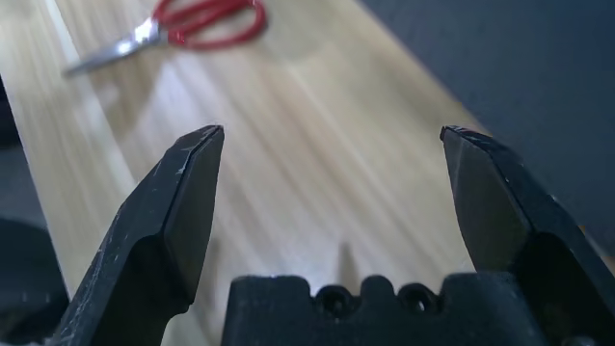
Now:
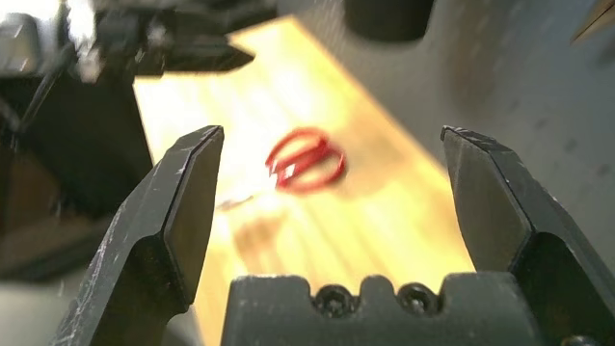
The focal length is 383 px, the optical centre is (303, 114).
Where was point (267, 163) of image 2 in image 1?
[155, 15]
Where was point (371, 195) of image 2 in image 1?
[298, 56]
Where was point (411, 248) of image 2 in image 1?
[348, 119]
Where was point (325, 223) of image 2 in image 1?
[236, 89]
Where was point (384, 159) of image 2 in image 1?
[315, 14]
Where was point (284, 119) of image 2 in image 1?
out of view
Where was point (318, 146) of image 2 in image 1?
out of view
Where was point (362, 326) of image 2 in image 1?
on the gripper
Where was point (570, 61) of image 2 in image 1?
out of view
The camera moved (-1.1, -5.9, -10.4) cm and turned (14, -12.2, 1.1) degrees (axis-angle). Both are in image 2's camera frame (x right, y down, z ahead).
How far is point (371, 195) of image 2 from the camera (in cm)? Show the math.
In image 1: (298, 56)
Lens distortion: small
Corrected for the turn = (298, 56) rotated by (-14, 12.2, -1.1) degrees = (381, 150)
Shift in y = 150 − 195 = -45 px
Pixels from centre = 150 − 114 = 36 px
Depth = (focal length × move down − pixels from centre × move ahead) / shift = (383 × (-5.9) − 36 × (-10.4)) / (-45) = (-2259.7 − (-374.4)) / (-45) = -1885.3 / (-45) = 41.9 cm
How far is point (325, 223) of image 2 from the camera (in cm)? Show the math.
In image 1: (236, 89)
Lens distortion: small
Corrected for the turn = (236, 89) rotated by (-14, 12.2, -1.1) degrees = (319, 184)
Shift in y = 184 − 223 = -39 px
Pixels from centre = 184 − 114 = 70 px
Depth = (focal length × move down − pixels from centre × move ahead) / shift = (383 × (-5.9) − 70 × (-10.4)) / (-39) = (-2259.7 − (-728)) / (-39) = -1531.7 / (-39) = 39.3 cm
